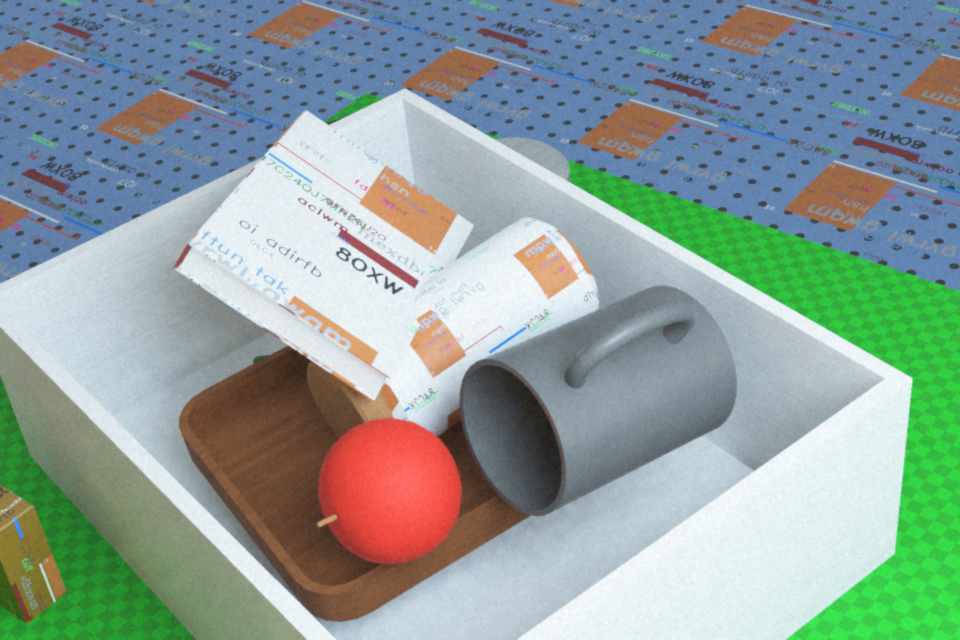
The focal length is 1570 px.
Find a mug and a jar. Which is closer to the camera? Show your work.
Mug: pixel (596, 398), depth ≈ 72.5 cm
Jar: pixel (469, 325), depth ≈ 81.8 cm
Comparison: 72.5 < 81.8
Closer: mug
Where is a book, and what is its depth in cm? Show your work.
Location: (327, 252)
Opposite edges: (237, 187), (413, 305)
Size in the image = √((413 − 237)² + (305 − 187)²) = 212 px
True size ≈ 11.0 cm
Distance = focal length × true size / size in the image = 1570 × 11.0 / 212 = 81.5 cm
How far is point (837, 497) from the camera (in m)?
0.747
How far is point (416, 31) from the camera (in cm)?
292.1
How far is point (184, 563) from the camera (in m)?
0.759
